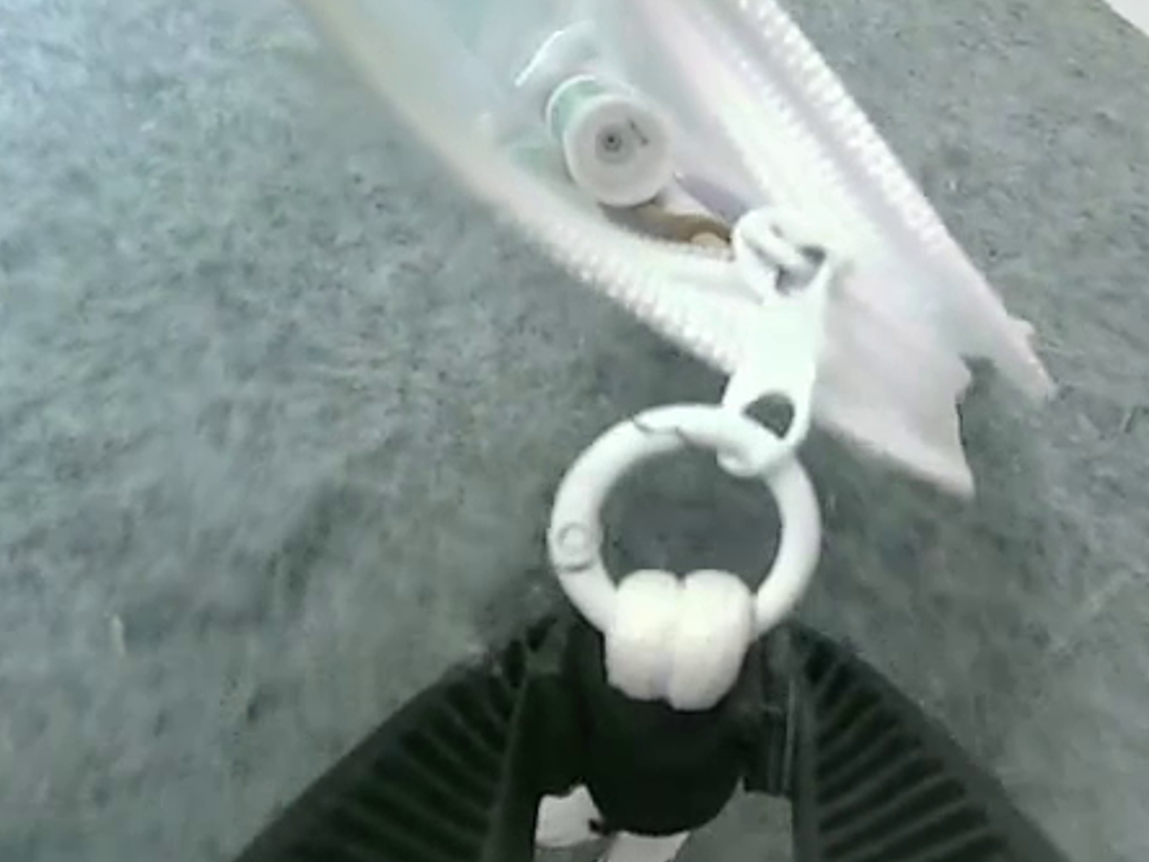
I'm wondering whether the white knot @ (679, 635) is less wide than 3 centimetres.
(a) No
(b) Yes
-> (b) Yes
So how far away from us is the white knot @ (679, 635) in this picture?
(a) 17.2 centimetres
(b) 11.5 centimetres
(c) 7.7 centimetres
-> (b) 11.5 centimetres
